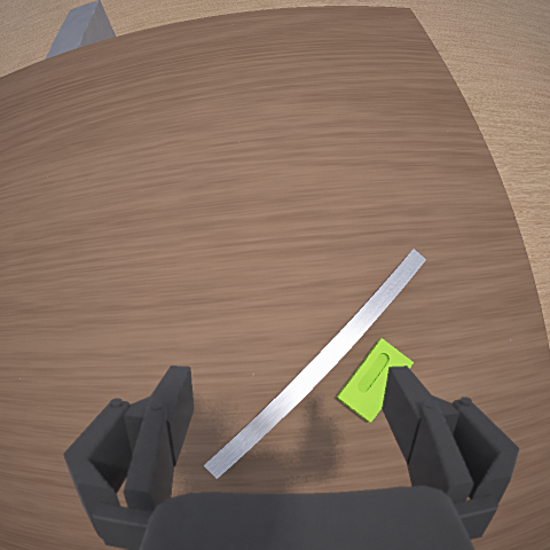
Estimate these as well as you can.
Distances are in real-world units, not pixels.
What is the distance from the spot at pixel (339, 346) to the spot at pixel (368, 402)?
56 mm
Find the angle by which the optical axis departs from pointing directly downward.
19 degrees
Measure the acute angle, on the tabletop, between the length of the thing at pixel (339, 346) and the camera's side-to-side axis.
45 degrees
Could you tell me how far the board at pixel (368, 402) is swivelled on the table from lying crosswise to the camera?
51 degrees
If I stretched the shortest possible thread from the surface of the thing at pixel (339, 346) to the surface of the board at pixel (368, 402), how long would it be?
15 mm
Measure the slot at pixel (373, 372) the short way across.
11 mm
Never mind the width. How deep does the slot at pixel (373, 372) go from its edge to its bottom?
6 mm
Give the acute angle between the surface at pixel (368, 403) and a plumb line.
90 degrees
